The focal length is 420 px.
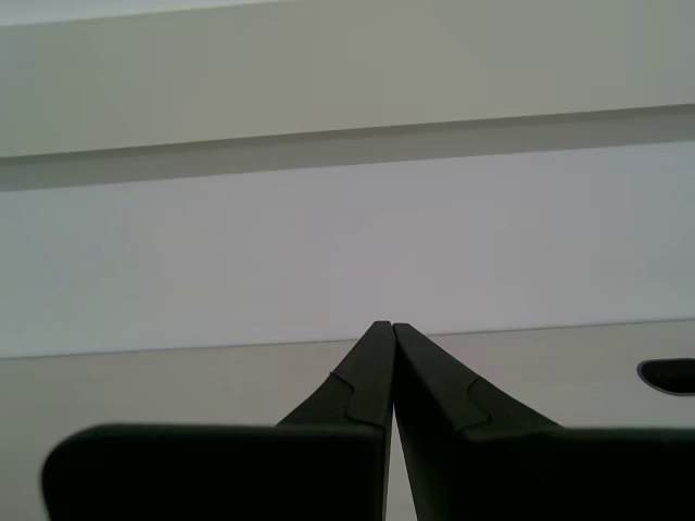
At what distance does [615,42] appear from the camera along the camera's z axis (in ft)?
1.303

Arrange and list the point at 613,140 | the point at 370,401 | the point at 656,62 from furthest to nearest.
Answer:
the point at 613,140, the point at 656,62, the point at 370,401

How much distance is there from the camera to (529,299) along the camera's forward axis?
53.8 centimetres

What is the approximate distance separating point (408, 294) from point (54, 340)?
49.5 cm

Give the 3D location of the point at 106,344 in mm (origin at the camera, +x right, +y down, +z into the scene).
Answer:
(-345, 114, 581)

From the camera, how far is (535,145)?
47.1 cm

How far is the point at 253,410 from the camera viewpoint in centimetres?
46.9

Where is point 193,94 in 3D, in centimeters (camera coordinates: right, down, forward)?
(-16.4, -17.1, 42.5)

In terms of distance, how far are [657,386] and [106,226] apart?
26.22 inches

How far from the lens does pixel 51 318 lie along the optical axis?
1.867 ft

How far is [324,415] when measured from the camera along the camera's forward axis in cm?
6.0

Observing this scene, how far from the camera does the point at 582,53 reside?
40.3 cm

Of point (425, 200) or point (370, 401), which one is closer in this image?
point (370, 401)

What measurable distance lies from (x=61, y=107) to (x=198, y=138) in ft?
0.464

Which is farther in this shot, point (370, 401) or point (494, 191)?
point (494, 191)

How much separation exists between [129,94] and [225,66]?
0.347 feet

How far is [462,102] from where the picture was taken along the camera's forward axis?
0.426 m

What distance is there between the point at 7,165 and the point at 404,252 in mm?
488

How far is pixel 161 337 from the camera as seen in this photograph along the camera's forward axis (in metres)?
0.573

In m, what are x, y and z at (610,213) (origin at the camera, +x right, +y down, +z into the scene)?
(0.305, -0.059, 0.496)

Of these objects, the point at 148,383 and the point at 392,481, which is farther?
the point at 148,383

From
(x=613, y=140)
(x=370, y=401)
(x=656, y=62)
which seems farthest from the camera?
(x=613, y=140)

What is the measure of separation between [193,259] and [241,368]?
152 millimetres
